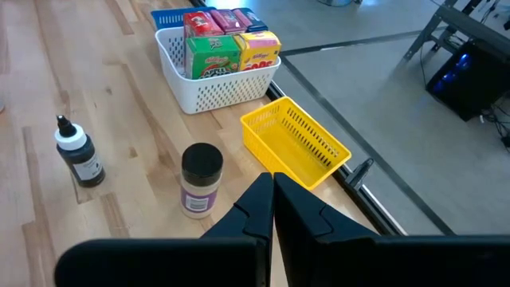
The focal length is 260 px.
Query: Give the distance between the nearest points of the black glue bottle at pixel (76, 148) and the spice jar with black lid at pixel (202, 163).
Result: 11 cm.
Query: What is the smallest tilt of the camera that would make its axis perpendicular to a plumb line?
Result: 50°.
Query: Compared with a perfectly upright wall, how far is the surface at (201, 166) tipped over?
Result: 88°.
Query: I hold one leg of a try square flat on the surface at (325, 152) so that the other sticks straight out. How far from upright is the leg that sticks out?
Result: 81°.
